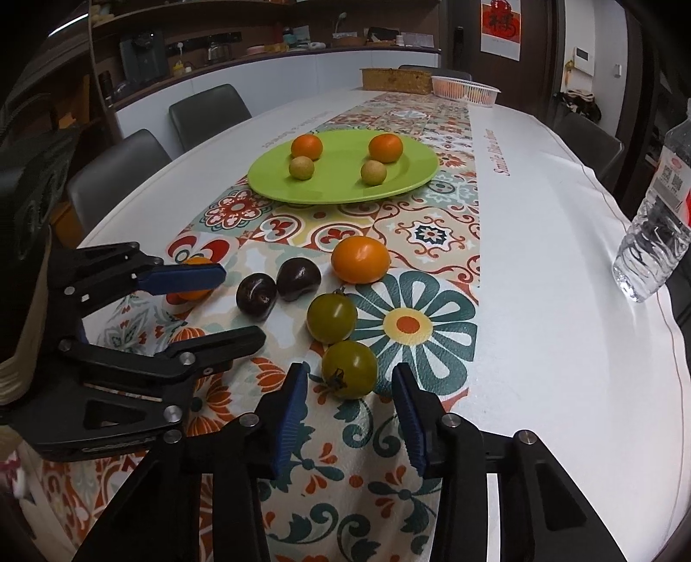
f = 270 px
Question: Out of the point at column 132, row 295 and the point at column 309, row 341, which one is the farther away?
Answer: point at column 132, row 295

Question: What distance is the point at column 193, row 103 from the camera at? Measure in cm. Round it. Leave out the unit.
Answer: 73

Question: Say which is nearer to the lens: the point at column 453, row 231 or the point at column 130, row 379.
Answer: point at column 130, row 379

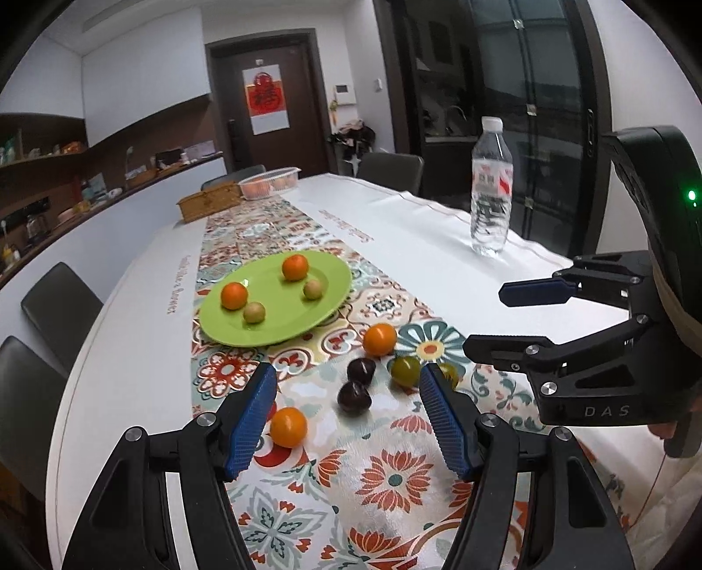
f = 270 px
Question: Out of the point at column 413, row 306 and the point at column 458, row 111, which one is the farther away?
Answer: point at column 458, row 111

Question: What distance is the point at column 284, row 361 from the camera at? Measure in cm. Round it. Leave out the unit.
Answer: 27

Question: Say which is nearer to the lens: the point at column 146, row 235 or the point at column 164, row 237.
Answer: point at column 164, row 237

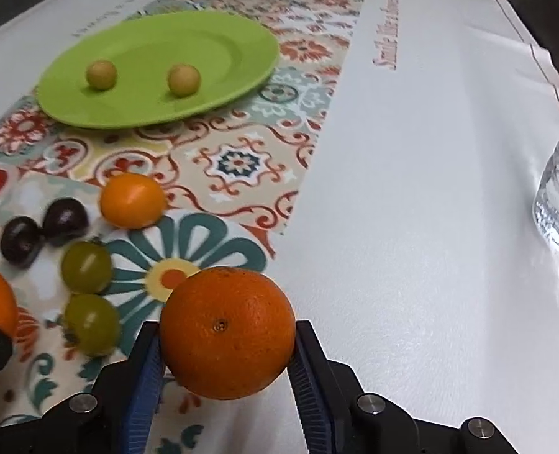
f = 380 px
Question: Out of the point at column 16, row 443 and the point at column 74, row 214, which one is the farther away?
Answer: point at column 74, row 214

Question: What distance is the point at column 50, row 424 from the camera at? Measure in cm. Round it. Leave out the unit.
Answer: 6

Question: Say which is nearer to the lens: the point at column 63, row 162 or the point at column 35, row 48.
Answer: point at column 63, row 162

